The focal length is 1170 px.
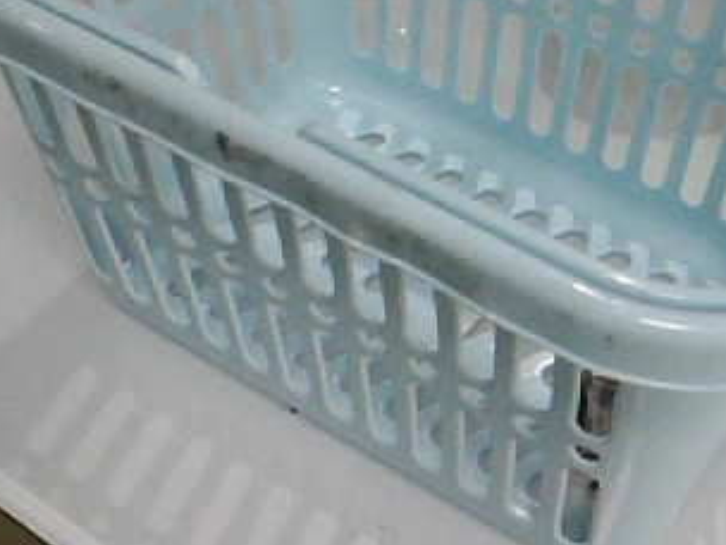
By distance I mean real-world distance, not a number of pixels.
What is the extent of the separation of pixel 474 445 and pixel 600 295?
142mm

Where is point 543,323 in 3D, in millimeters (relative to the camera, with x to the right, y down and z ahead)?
(41, 12, 264)

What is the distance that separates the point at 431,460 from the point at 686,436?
117mm

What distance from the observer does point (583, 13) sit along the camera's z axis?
0.47m

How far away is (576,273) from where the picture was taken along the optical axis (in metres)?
0.26

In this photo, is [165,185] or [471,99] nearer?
[165,185]

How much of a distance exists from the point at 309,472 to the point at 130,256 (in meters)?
0.11

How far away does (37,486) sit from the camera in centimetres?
44.3

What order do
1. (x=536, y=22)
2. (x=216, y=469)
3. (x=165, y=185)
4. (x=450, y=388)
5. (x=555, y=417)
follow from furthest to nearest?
(x=536, y=22)
(x=216, y=469)
(x=165, y=185)
(x=450, y=388)
(x=555, y=417)

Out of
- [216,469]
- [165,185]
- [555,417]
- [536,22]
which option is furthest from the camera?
[536,22]

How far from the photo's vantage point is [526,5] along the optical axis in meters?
0.48

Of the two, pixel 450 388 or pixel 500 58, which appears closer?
pixel 450 388

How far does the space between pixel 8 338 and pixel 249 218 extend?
0.552ft

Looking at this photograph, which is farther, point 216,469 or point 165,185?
point 216,469

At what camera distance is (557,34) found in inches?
20.93

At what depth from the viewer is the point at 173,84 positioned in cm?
30.2

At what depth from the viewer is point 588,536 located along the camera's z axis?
1.256ft

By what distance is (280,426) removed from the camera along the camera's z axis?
0.46 meters

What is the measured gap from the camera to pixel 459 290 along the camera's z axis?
0.901 feet

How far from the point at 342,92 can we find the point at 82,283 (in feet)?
0.51

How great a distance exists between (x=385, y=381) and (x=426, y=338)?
53mm

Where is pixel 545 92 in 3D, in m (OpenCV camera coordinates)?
(0.082, -0.081, 0.527)

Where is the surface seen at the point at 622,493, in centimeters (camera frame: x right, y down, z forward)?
(7.9, 6.7, 34.9)
